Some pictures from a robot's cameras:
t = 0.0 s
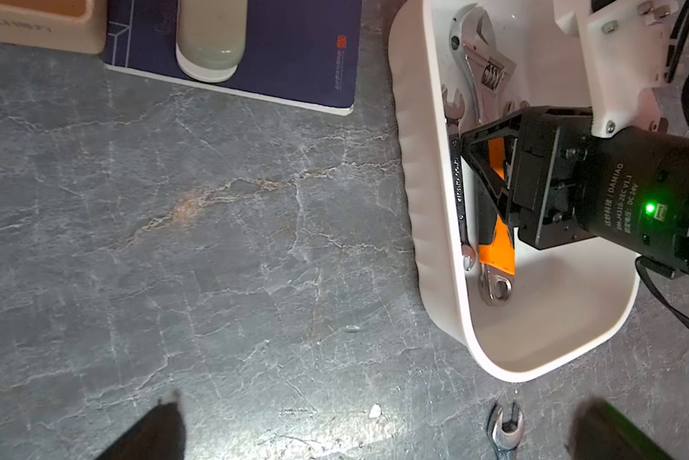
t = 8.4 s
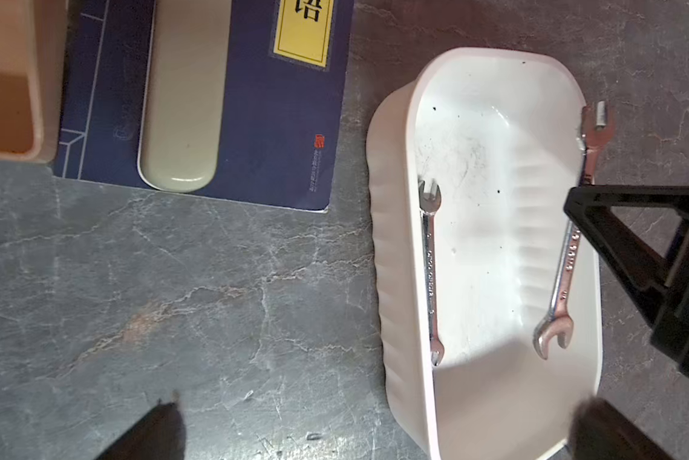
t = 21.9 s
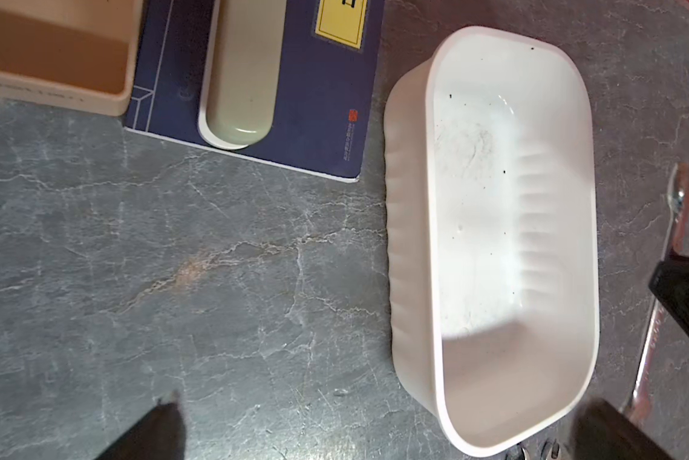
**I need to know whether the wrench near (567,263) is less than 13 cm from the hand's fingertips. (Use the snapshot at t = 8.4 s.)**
no

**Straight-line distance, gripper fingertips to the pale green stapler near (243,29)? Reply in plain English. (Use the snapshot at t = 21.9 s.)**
Estimated at 16.5 cm.

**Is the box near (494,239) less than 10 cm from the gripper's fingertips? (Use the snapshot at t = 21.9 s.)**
no

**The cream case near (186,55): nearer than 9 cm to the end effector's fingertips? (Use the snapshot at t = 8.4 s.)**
no

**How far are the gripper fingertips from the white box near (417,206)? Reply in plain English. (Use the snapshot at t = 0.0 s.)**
Roughly 17.3 cm.

